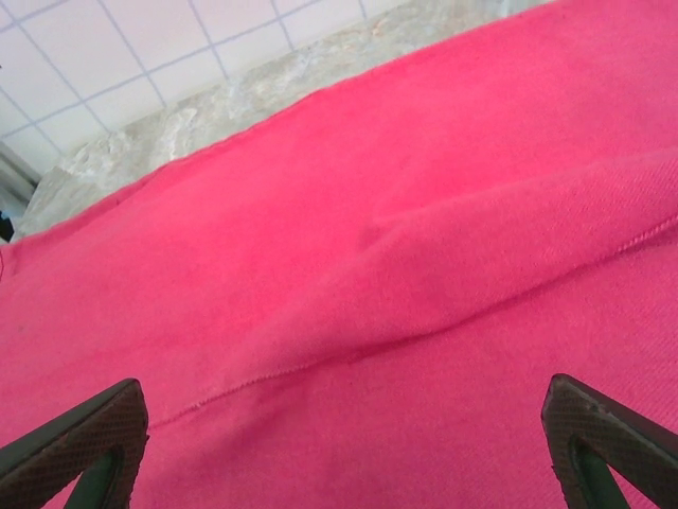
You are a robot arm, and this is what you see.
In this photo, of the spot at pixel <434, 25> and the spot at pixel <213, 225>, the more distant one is the spot at pixel <434, 25>.
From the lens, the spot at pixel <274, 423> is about 180 mm away.
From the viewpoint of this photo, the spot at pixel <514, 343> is 167 mm away.
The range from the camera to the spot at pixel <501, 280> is 177 mm.
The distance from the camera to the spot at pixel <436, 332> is 181 mm.
